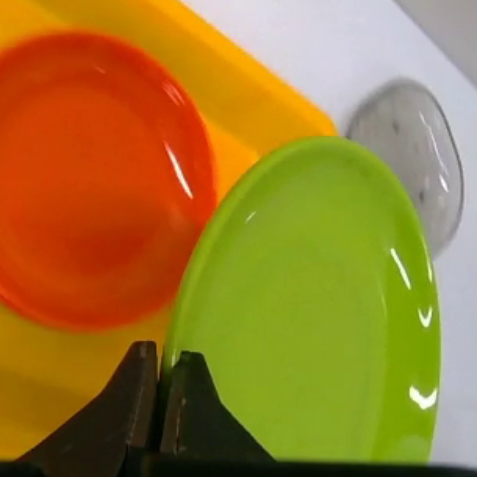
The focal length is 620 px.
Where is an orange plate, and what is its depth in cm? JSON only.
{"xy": [77, 188], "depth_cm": 32.4}
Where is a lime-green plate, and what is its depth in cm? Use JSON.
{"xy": [307, 302], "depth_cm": 19.9}
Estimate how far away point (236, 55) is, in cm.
33.4
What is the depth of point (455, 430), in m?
0.565
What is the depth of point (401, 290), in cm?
23.1
